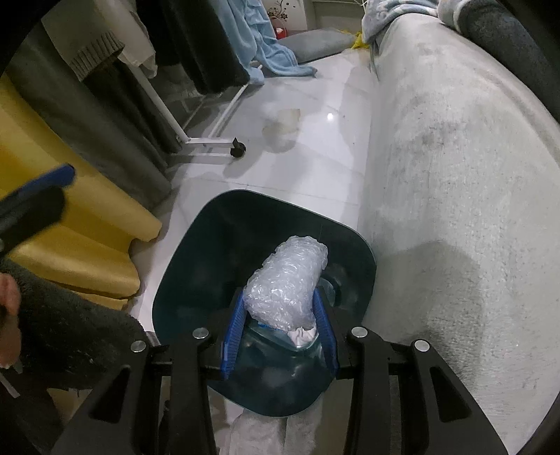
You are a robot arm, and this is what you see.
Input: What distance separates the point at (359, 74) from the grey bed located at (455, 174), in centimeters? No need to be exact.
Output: 100 cm.
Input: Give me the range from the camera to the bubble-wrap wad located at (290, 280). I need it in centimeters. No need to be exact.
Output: 11 cm.
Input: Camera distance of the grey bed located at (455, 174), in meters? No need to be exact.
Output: 0.09 m.
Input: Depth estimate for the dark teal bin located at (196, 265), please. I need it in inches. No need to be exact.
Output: 11 in.
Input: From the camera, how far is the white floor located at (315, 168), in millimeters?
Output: 594 mm.
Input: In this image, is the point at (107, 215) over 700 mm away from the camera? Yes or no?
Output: No.
